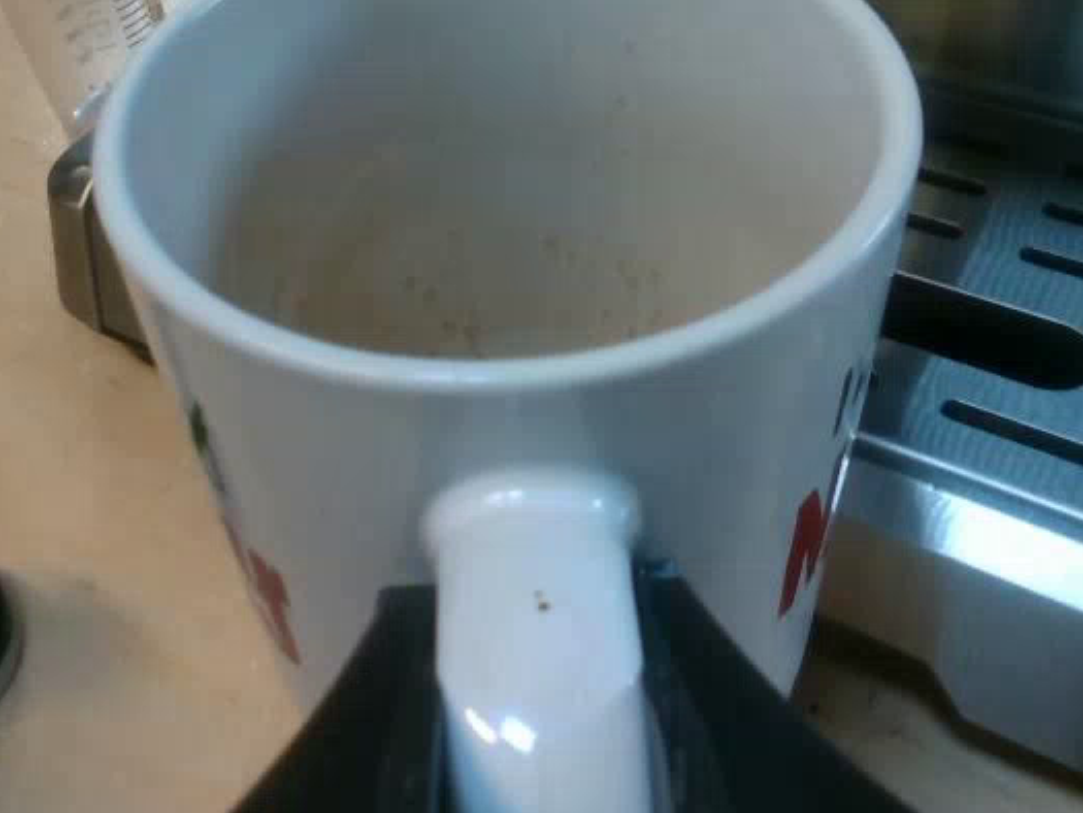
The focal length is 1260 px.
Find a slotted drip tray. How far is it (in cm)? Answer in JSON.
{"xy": [997, 545], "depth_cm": 22.2}
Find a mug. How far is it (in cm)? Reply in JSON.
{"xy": [502, 203], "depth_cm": 17.9}
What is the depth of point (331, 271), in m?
0.172
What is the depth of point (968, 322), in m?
0.258
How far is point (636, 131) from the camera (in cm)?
16.7
